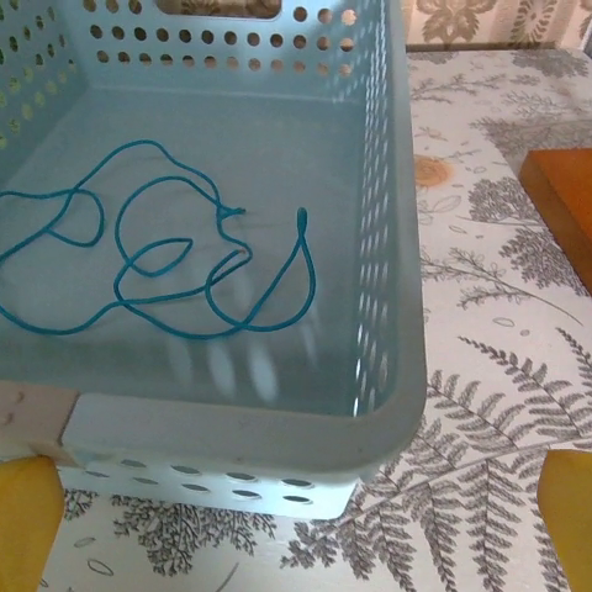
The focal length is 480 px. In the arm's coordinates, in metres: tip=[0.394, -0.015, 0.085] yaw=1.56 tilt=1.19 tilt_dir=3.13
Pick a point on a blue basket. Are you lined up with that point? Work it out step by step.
Blue basket: pixel (286, 105)
Spot straight below the gripper: (300, 479)
Offset right in the picture ≈ -0.003 m
Offset up in the picture ≈ 0.266 m
Picture right, in the arm's axes = (cos(yaw), sin(yaw)) = (cos(1.56), sin(1.56)) = (0.011, 1.000)
Picture up, in the arm's axes = (-sin(yaw), cos(yaw)) = (-1.000, 0.011)
Move = offset right × picture right + offset up × picture up = -0.003 × (0.011, 1.000) + 0.266 × (-1.000, 0.011) = (-0.266, 0.000) m
Goal = tip + move = (0.394, -0.015) + (-0.266, 0.000) = (0.128, -0.015) m
Length of the move = √((-0.266)² + 0.000²) = 0.266 m
Lined up (within 0.02 m)? 0.266 ≥ 0.02, so no
